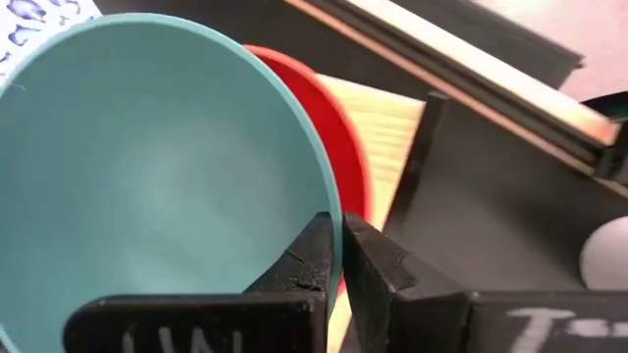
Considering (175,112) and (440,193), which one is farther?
(440,193)

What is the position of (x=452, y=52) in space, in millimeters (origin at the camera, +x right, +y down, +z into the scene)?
(143, -127, 325)

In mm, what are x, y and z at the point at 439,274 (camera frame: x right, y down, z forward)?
(26, 20, 66)

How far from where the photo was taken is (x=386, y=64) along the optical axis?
35.4 cm

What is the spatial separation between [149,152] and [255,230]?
58mm

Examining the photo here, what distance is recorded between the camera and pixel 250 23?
0.393 meters

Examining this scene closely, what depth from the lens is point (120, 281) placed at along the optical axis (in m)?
0.140

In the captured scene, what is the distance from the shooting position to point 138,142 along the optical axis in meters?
0.137

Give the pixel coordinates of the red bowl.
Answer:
(345, 137)

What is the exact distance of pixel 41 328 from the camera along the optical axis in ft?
0.401

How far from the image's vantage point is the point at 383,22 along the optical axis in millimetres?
343

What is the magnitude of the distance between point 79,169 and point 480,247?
13.27 inches

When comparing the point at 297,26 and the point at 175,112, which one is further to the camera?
the point at 297,26

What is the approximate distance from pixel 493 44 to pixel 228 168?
0.328 meters

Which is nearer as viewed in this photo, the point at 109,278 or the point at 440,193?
the point at 109,278

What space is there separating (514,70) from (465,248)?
0.184 meters

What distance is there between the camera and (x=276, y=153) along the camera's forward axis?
12.5 centimetres

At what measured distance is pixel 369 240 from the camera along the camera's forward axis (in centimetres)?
8.2
